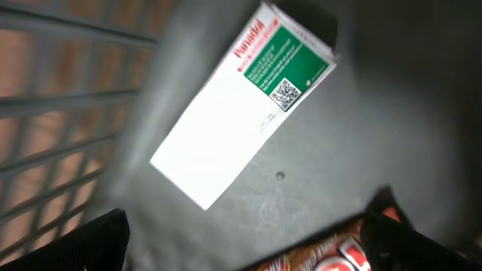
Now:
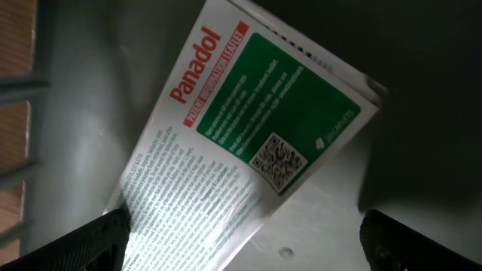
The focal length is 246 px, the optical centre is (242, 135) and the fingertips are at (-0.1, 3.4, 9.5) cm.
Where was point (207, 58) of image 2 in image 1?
[256, 35]
